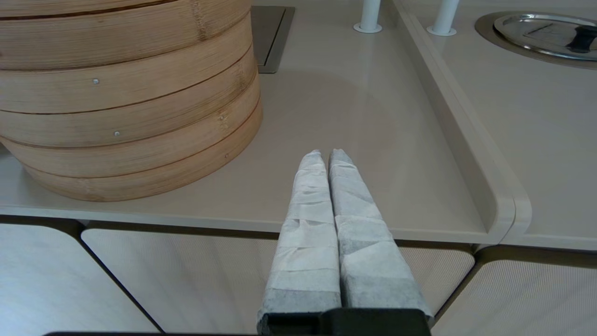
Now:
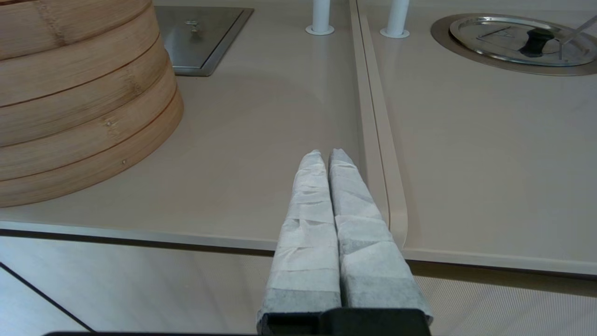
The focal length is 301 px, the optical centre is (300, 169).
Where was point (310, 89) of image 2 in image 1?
[378, 85]
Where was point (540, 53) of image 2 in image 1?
[588, 49]
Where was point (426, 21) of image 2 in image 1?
[469, 19]
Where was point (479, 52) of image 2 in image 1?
[527, 47]
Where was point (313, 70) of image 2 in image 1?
[374, 67]
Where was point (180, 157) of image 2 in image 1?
[274, 150]
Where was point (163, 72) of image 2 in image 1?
[256, 68]
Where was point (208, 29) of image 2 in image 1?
[257, 27]
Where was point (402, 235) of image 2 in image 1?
[526, 221]
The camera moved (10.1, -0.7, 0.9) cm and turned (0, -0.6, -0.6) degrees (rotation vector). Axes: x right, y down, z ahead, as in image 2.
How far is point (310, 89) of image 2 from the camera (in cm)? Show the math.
Match in image 1: (378, 85)
Lens distortion: small
Without the rotation = (378, 85) rotated by (0, 0.6, 0.6) degrees = (382, 86)
Disparity in x = 382 - 310 = 72 px
Pixels from centre = 382 - 300 = 82 px
Depth = (focal length * move right - pixels from centre * move ahead) / disparity = (301 * 10.1 - 82 * 0.9) / 72 = (3040.1 - 73.8) / 72 = 2966.3 / 72 = 41.2 cm
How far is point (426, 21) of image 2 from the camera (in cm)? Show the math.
Match in image 1: (469, 19)
Lens distortion: small
Without the rotation = (469, 19) rotated by (0, 0.6, 0.6) degrees = (475, 20)
Disparity in x = 475 - 426 = 49 px
Pixels from centre = 475 - 300 = 175 px
Depth = (focal length * move right - pixels from centre * move ahead) / disparity = (301 * 10.1 - 175 * 0.9) / 49 = (3040.1 - 157.5) / 49 = 2882.6 / 49 = 58.8 cm
